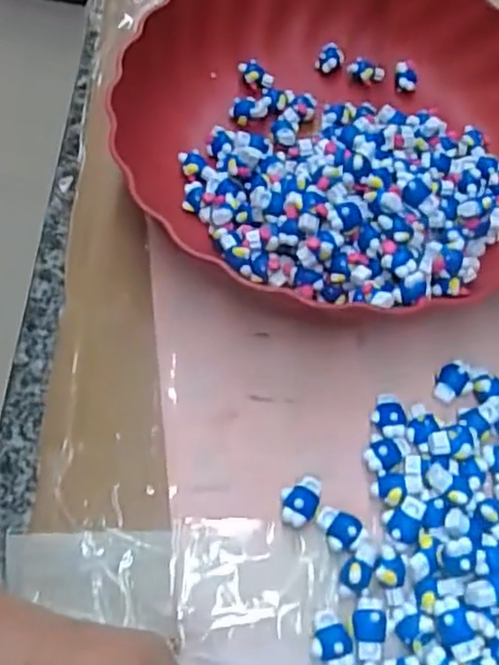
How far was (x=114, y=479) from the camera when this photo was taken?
0.30 m

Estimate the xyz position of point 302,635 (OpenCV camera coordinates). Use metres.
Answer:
(0.021, 0.117, 0.272)

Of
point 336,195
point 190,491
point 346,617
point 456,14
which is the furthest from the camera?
point 456,14

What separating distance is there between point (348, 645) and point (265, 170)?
23.4cm

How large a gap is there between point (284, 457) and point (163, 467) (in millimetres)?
53

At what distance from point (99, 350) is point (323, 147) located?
153 mm

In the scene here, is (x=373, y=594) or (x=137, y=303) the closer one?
(x=373, y=594)

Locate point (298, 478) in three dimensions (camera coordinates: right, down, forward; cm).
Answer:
(2.1, 6.3, 30.1)

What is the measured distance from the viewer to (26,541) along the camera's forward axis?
0.950 feet

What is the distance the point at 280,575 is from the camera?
11.14 inches

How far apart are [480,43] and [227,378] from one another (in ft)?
0.90

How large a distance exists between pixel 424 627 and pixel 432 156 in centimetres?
23.8

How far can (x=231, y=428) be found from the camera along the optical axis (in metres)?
0.32

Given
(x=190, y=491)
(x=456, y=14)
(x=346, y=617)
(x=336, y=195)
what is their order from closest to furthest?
1. (x=346, y=617)
2. (x=190, y=491)
3. (x=336, y=195)
4. (x=456, y=14)

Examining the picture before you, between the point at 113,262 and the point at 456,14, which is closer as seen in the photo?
the point at 113,262

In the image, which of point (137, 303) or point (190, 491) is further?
point (137, 303)

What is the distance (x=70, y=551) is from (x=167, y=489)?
45 mm

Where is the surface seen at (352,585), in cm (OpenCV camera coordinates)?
(4.0, 9.9, 27.3)

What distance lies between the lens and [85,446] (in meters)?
0.31

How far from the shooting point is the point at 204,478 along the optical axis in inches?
11.90

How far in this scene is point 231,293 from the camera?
347 mm

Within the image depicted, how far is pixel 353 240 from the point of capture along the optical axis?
1.092 ft

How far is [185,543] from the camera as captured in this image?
0.949 ft
